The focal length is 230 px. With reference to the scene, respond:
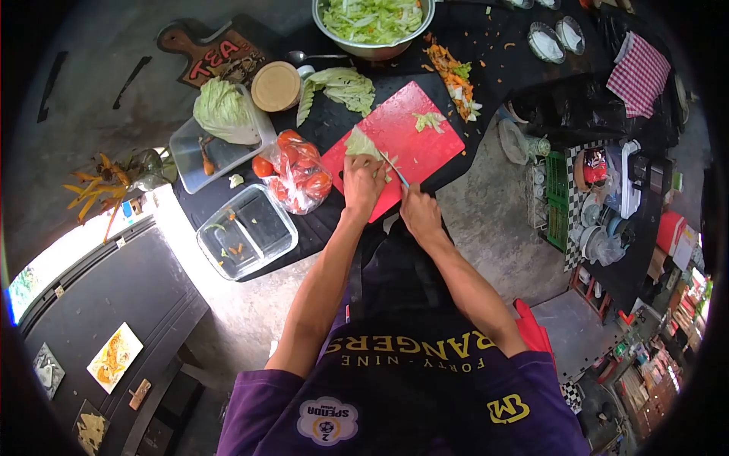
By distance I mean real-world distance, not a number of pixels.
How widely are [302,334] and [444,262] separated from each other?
0.861ft

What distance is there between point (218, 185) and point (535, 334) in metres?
1.74

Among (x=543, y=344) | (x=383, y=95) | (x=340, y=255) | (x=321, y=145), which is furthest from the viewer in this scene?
(x=543, y=344)

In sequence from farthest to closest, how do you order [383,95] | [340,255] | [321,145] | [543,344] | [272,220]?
[543,344], [272,220], [321,145], [383,95], [340,255]

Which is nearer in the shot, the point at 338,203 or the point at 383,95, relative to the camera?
the point at 383,95

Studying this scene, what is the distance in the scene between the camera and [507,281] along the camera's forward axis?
1.39 meters

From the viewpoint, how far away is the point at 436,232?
430 mm

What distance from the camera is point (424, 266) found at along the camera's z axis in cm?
48.7

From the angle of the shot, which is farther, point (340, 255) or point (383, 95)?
point (383, 95)

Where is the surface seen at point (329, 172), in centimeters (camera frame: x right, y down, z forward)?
(-6.9, -10.1, 47.3)

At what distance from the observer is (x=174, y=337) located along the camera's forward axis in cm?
98.2

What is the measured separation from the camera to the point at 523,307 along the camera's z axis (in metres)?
1.27

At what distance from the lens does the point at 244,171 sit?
0.50m

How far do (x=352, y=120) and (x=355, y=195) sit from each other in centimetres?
16.3

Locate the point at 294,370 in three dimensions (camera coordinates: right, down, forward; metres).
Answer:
(-0.083, 0.182, 0.233)

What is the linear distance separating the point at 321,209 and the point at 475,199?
100.6cm

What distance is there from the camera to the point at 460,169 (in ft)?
1.57

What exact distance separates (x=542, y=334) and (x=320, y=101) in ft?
5.55

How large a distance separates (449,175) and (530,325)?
134.0cm

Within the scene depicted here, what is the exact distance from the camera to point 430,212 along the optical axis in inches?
17.55

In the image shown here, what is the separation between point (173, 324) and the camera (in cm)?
103.9

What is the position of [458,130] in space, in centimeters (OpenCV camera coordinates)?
(20.4, -19.3, 44.2)

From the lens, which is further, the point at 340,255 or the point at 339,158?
the point at 339,158
